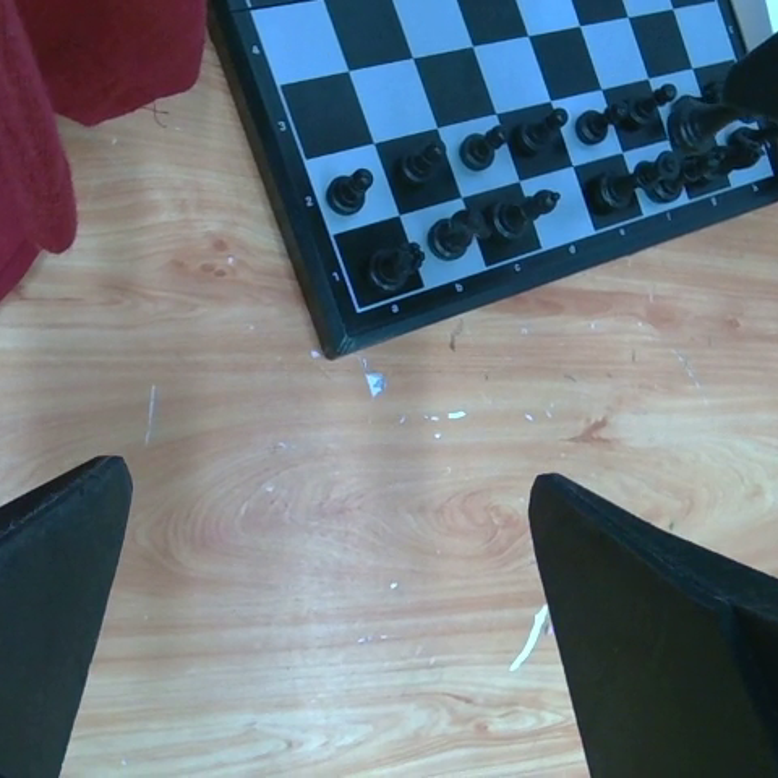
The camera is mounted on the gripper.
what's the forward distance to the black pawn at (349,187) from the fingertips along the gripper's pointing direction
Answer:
15.4 cm
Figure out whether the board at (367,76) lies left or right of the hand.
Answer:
right
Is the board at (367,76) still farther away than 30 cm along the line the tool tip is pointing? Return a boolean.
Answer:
false
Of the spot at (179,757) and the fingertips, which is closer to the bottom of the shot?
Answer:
the spot at (179,757)
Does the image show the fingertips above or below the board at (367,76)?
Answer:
below
